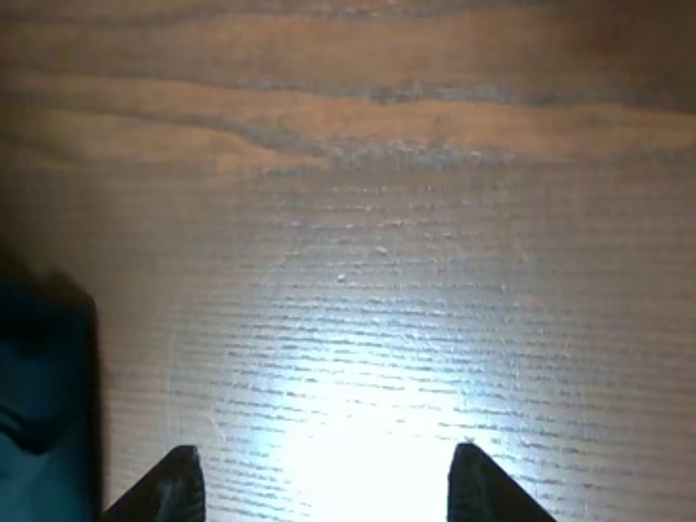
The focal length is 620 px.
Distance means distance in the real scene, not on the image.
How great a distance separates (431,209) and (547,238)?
1.45 inches

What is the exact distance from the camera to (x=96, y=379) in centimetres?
25.0

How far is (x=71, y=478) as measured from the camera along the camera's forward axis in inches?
9.59

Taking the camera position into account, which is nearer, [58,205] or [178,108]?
[178,108]

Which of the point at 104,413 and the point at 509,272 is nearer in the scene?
the point at 509,272

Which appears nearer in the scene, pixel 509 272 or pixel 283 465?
pixel 509 272

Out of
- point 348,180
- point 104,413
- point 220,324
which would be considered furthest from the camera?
point 104,413

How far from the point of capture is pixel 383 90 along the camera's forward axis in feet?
0.656

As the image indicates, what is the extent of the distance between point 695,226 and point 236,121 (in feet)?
0.487

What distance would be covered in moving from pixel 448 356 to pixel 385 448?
41 mm

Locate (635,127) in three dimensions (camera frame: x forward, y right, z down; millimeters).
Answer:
(182, 83, -39)

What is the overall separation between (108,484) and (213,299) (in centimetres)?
9.9

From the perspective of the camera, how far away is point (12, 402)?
9.04 inches

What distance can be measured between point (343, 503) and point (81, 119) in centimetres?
17.5

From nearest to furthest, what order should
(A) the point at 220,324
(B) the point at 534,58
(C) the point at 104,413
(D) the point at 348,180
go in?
(B) the point at 534,58 < (D) the point at 348,180 < (A) the point at 220,324 < (C) the point at 104,413

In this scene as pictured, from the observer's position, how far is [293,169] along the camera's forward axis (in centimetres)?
21.3

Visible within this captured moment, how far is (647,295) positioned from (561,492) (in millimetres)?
70

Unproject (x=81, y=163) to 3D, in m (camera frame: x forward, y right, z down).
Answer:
(0.236, -0.104, -0.038)

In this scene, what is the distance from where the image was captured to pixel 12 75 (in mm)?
239

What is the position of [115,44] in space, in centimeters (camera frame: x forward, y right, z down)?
(22.4, -8.5, -7.9)

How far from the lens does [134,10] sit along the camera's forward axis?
220 millimetres

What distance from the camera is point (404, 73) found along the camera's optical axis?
19.7cm

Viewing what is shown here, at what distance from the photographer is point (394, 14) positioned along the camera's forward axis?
0.641ft
